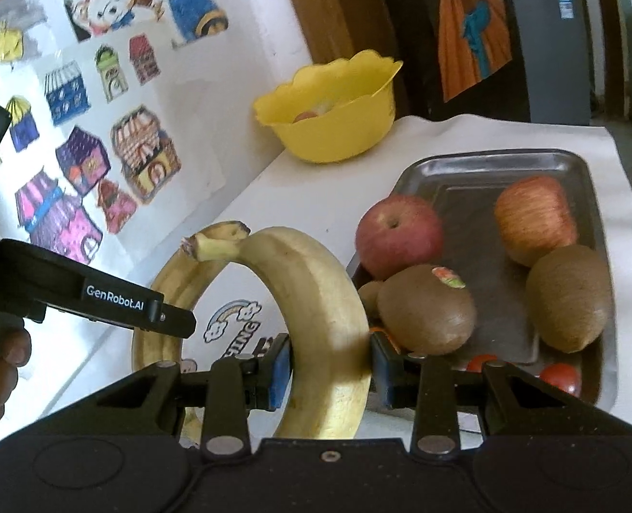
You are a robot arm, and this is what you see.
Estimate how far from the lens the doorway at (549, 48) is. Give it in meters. Approximately 1.236 m
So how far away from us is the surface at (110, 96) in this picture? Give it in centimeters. Approximately 33.0 cm
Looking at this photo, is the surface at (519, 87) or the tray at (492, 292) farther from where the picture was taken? The surface at (519, 87)
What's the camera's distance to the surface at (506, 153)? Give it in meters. Approximately 0.340 m
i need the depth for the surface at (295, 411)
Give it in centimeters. Approximately 11.6 cm
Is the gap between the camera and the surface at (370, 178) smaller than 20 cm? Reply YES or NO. NO
